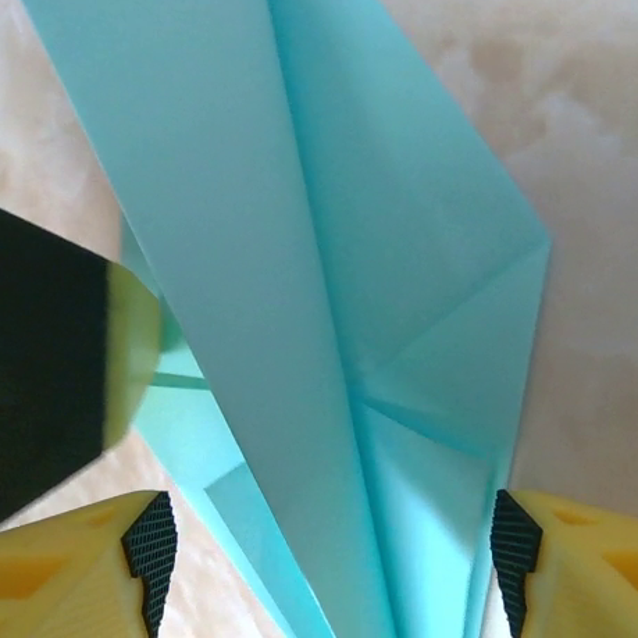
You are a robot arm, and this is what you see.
Prompt: how much further does the gripper need to advance to be level with the thin turquoise paper plane
A: 0.084 meters
B: 0.045 meters
Response: B: 0.045 meters

Prompt: What lateral offset separates the thin turquoise paper plane from the gripper's fingertips?
Response: 0.003 meters to the right

